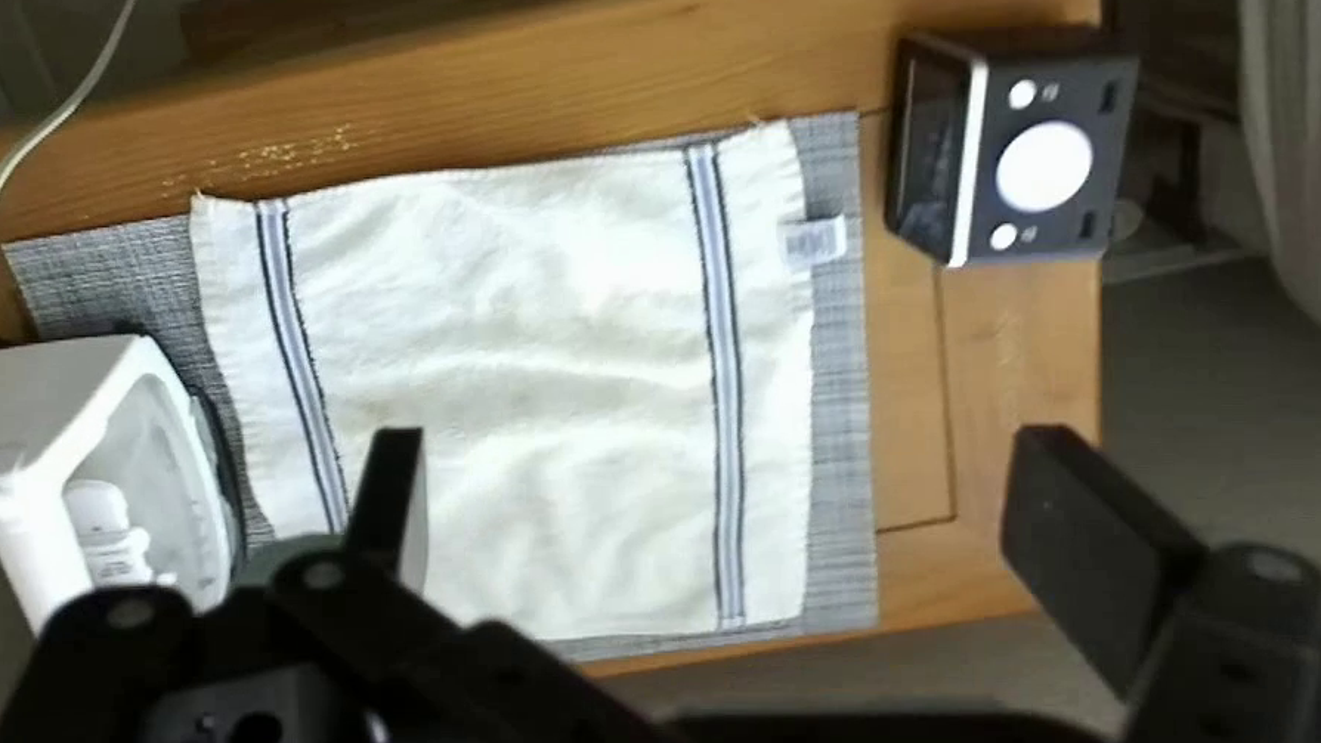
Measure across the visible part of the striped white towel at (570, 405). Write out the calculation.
Physical size: about 34.8 cm
Edge pixels: (245, 446), (861, 369)
Size in pixels = sqrt((861 - 245)^2 + (446 - 369)^2) = 621 px
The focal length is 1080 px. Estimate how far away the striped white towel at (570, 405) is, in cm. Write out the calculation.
Distance from the camera = focal length * physical size / size in pixels = 1080 * 34.8 / 621 = 60.5 cm
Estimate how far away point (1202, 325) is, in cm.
104.7
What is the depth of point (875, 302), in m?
0.582
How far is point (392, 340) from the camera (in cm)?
58.5
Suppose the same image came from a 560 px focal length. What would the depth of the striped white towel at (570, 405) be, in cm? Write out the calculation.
Distance from the camera = focal length * physical size / size in pixels = 560 * 34.8 / 621 = 31.4 cm
